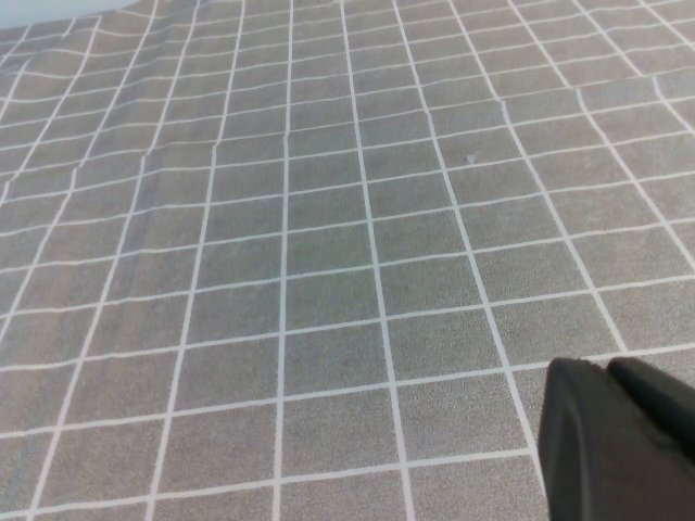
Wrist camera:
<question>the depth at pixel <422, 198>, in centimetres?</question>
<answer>About 40.1 centimetres.</answer>
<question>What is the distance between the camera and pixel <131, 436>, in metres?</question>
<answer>About 0.293 metres.</answer>
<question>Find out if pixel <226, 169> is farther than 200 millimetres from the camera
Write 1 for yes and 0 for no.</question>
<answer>1</answer>
